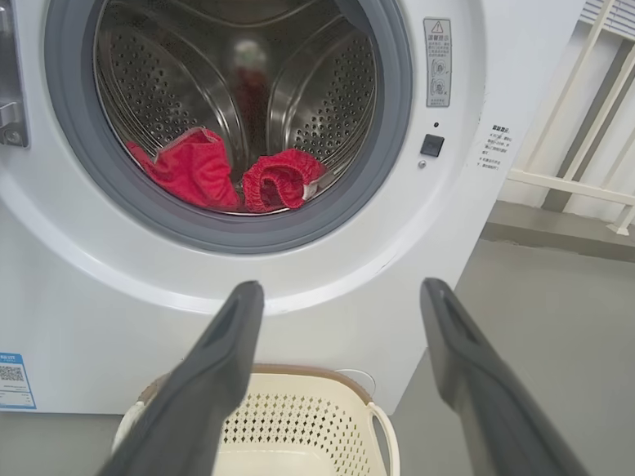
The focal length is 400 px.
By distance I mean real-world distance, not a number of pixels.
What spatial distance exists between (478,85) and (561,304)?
1015 mm

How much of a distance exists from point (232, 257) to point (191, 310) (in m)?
0.085

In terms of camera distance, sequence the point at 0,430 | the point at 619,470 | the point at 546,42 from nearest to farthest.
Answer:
the point at 546,42 < the point at 0,430 < the point at 619,470

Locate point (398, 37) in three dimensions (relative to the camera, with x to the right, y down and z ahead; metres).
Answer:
(0.073, -0.181, 0.363)

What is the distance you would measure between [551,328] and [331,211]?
0.880 m

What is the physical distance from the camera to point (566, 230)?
1.455 metres

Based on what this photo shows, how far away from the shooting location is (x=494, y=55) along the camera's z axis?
363mm

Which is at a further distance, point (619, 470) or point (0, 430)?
point (619, 470)

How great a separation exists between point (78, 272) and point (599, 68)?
5.133ft

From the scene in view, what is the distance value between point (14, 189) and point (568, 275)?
1.479 m

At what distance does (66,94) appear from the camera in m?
0.359

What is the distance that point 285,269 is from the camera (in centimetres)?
47.9

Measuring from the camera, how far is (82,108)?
1.212 ft

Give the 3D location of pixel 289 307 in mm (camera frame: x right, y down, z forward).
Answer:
(-33, 85, 488)

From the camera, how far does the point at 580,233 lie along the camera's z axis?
1464 millimetres

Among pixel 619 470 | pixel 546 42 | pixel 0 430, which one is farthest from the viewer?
pixel 619 470

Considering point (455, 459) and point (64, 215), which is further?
point (455, 459)

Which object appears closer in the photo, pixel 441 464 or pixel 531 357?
pixel 441 464

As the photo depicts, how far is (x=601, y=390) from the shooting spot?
85.5 cm

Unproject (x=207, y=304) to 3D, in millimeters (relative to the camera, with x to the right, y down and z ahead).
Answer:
(-130, 81, 484)

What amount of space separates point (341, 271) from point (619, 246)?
149.4cm

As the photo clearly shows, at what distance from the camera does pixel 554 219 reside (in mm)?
1505

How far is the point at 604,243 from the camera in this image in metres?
1.453
